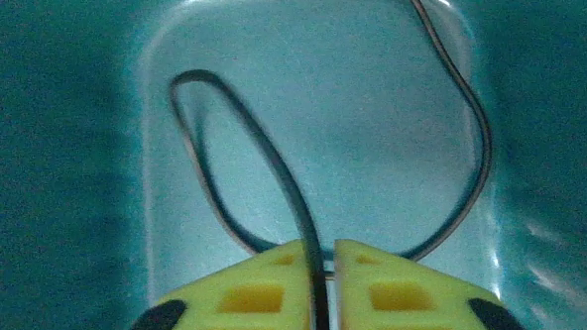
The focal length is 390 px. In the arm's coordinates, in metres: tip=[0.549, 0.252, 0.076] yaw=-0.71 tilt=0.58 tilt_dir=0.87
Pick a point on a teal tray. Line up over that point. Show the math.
Teal tray: at (89, 71)
Going straight down, the gripper lands at: (325, 224)
Gap right in the image: about -0.077 m
Gap up in the image: about 0.055 m
Image right, in the arm's axes = (cos(yaw), sin(yaw)) = (cos(-0.71), sin(-0.71)) = (0.758, -0.652)
Image up, in the arm's axes = (-sin(yaw), cos(yaw)) = (0.652, 0.758)
Move = gap right * image right + gap up * image up = -0.077 * (0.758, -0.652) + 0.055 * (0.652, 0.758) = (-0.023, 0.092) m
New position = tip + move = (0.549, 0.252) + (-0.023, 0.092) = (0.526, 0.344) m
Distance to move = sqrt((-0.023)^2 + 0.092^2) = 0.095 m
Lined up already (within 0.02 m)? 0.095 >= 0.02, so no
